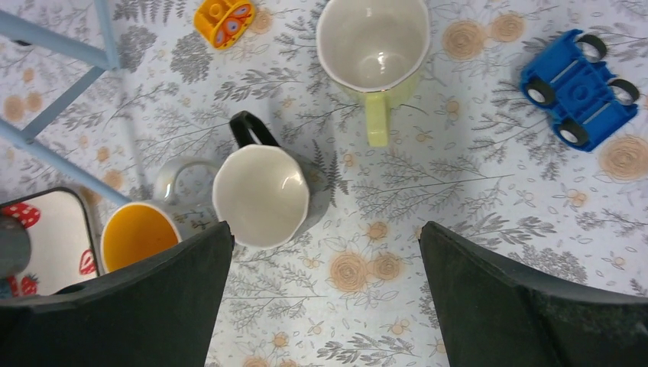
Prompt: How much reach is still needed along the approach axis to get level with the orange-lined mug @ (149, 225)? Roughly is fine.
Response: 99 mm.

Prompt: In the left-right direction, how far is the blue toy car @ (570, 86) from the fingers? Roughly is fine.
Response: Something like 205 mm to the right.

Prompt: How much do the fingers need to go left or right to get in line with the black handle @ (244, 122)? Roughly is fine.
Response: Roughly 69 mm to the left for the black handle @ (244, 122).

